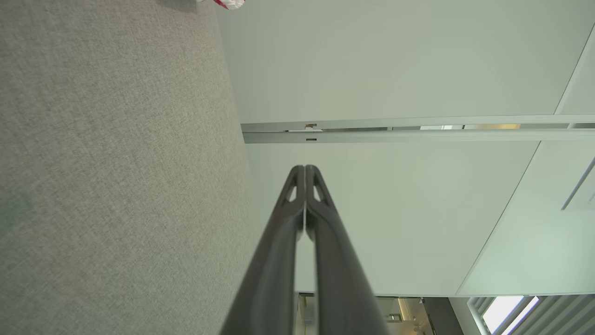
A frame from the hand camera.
Which has the lower depth value, the surface at (x=81, y=165) or the surface at (x=136, y=264)?
The surface at (x=81, y=165).
How far away does the surface at (x=509, y=288) sit from the point where this was shot?
1051 mm.
How far back from the lens is the surface at (x=245, y=215)?
412 mm.
